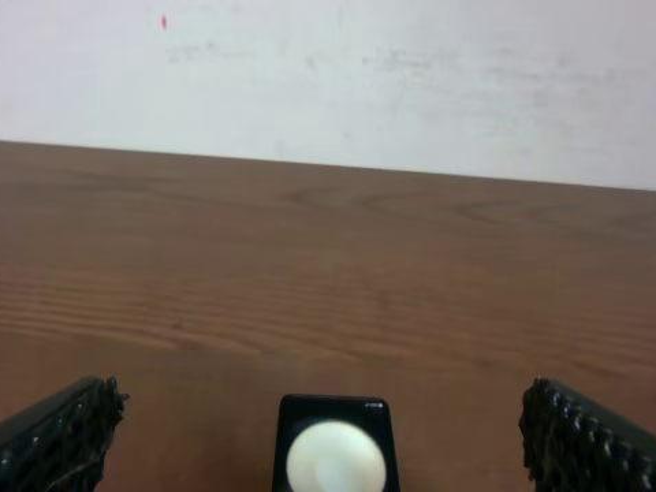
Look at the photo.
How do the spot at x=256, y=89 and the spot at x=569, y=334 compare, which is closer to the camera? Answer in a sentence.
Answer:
Looking at the spot at x=256, y=89 and the spot at x=569, y=334, the camera sits closer to the spot at x=569, y=334.
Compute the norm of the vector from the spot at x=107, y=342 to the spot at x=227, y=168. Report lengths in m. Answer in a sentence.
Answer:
The spot at x=227, y=168 lies at a distance from the spot at x=107, y=342 of about 0.304 m.
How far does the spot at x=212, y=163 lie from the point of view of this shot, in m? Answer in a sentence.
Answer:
The spot at x=212, y=163 is at a depth of 0.575 m.
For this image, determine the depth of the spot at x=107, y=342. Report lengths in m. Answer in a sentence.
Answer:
The image puts the spot at x=107, y=342 at a depth of 0.316 m.
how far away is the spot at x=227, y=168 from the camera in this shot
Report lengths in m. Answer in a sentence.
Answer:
The camera sees the spot at x=227, y=168 at a depth of 0.567 m.
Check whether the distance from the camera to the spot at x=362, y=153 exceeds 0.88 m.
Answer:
no
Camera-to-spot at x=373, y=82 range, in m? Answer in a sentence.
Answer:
Seen from the camera, the spot at x=373, y=82 lies at a depth of 0.549 m.
